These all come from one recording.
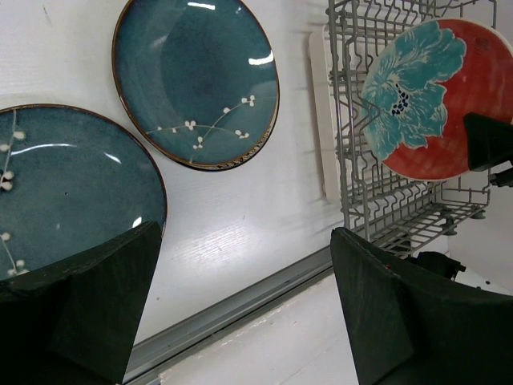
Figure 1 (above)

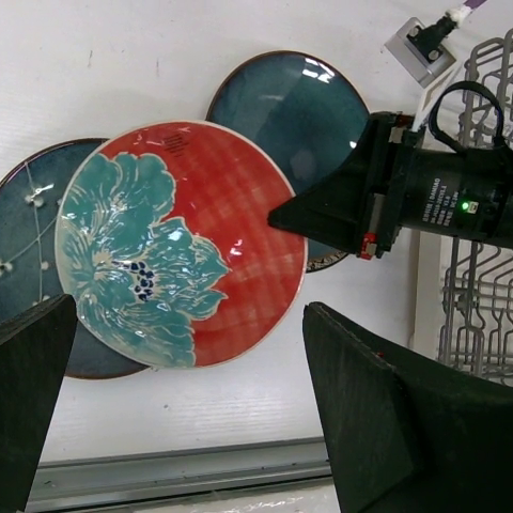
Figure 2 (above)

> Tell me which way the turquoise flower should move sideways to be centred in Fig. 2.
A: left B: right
B
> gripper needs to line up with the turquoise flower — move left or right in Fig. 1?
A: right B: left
A
